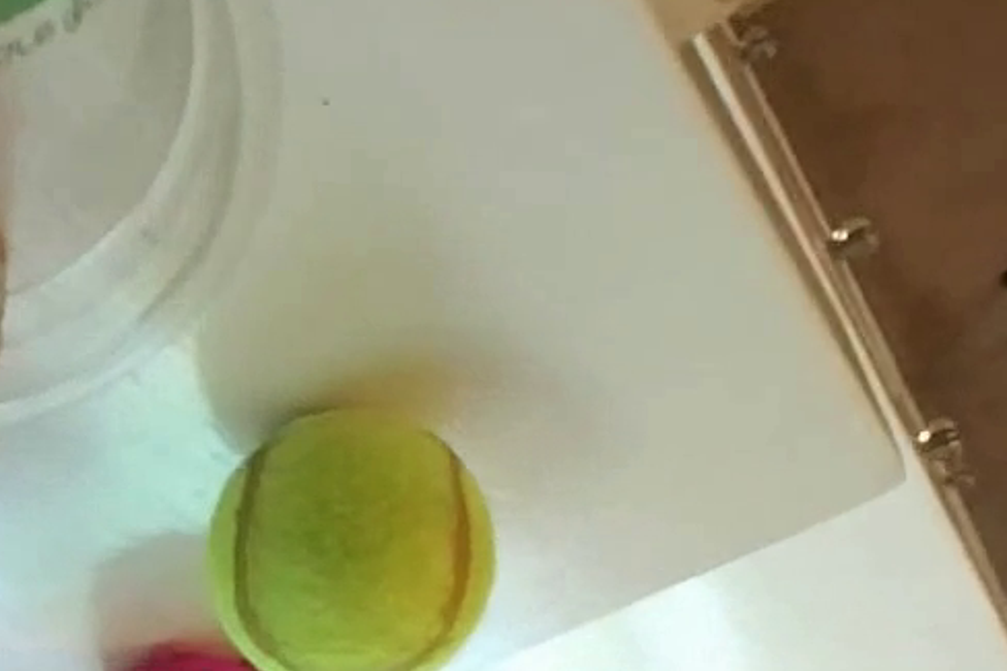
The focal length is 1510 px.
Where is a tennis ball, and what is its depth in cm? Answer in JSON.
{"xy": [347, 535], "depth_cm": 30.6}
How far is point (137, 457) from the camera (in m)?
0.35
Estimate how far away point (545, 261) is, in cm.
31.3
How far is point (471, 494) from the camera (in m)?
0.32
